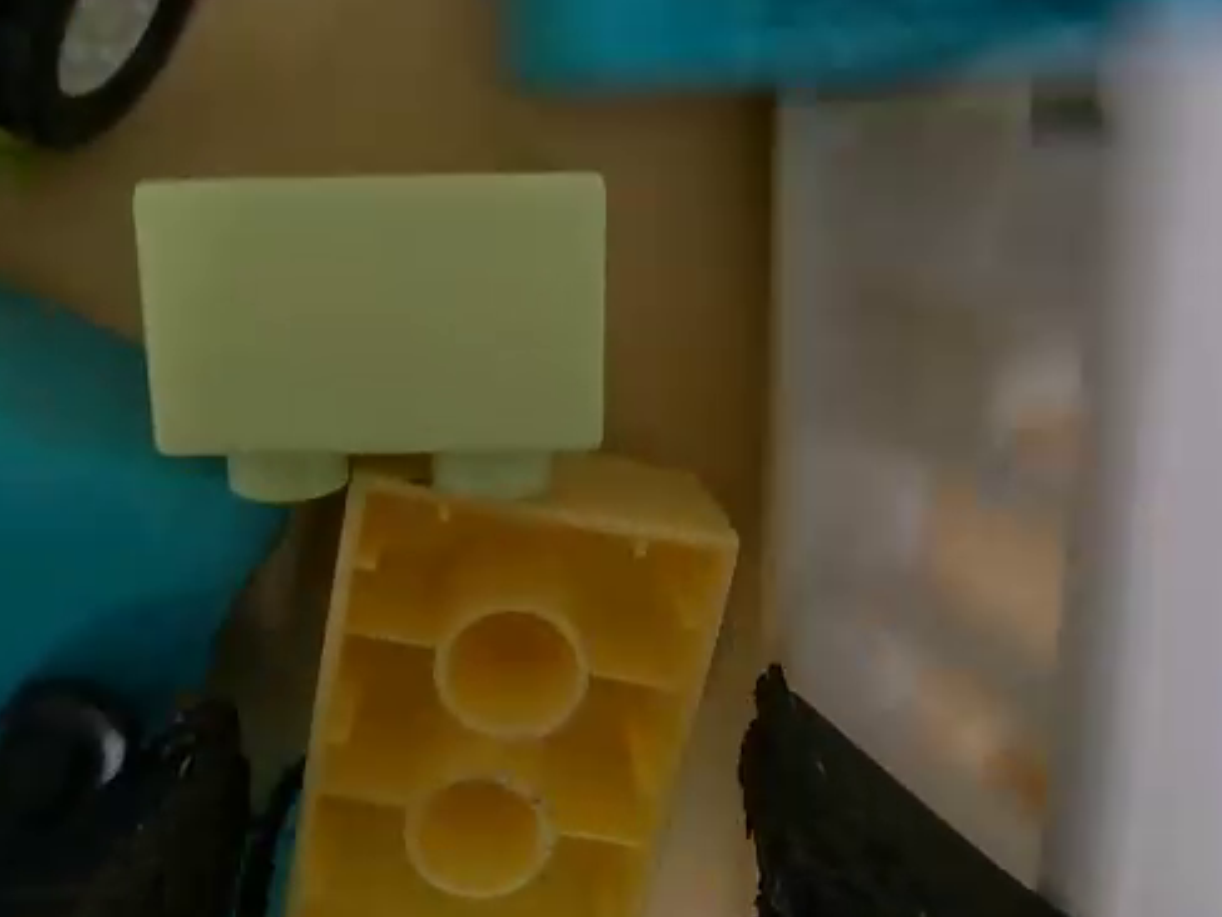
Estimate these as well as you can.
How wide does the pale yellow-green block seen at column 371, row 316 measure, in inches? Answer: 0.8 in
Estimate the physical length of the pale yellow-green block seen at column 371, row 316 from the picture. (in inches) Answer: 1.3 in
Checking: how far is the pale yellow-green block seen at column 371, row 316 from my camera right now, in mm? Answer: 68 mm
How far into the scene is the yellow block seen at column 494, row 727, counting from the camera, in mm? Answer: 82 mm
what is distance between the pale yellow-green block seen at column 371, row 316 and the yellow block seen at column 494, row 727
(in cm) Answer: 3.7 cm
